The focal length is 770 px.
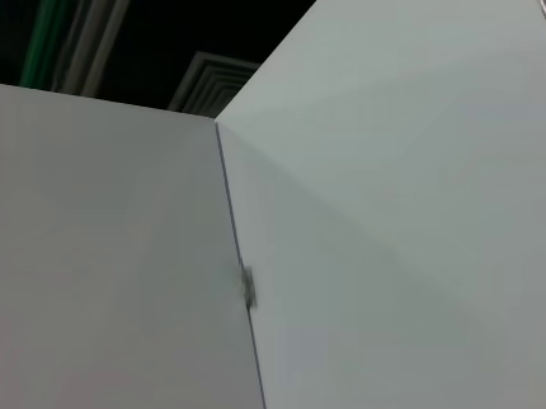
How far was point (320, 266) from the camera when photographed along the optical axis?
2.263ft

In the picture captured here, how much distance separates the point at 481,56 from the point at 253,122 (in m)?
0.316

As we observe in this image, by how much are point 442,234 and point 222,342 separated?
0.272 metres

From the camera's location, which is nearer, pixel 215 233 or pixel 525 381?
pixel 525 381

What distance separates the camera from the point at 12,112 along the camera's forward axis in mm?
767

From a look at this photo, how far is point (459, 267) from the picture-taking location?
54.8 cm

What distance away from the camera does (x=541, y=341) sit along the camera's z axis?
1.575 feet

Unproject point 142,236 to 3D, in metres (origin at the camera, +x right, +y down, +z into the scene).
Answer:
(-0.127, 0.032, 0.761)

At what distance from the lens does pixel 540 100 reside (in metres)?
0.505

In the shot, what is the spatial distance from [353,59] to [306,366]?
0.278 meters

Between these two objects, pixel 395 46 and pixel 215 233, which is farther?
pixel 215 233

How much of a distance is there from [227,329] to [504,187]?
0.336m

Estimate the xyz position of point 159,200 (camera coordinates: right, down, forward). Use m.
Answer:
(-0.115, -0.004, 0.794)

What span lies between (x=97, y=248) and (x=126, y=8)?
85.66 inches

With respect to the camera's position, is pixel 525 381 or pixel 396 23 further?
pixel 396 23

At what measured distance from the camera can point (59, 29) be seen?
2.901 m

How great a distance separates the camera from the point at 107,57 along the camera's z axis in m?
2.920

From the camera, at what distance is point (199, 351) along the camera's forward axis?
0.724m

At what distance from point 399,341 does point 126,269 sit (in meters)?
0.278

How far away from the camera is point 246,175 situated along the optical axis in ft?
2.690

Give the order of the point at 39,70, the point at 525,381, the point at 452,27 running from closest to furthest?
the point at 525,381
the point at 452,27
the point at 39,70

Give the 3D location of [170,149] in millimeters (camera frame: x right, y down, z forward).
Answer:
(-109, -59, 838)

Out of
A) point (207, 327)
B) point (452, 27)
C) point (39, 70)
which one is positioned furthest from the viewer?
point (39, 70)
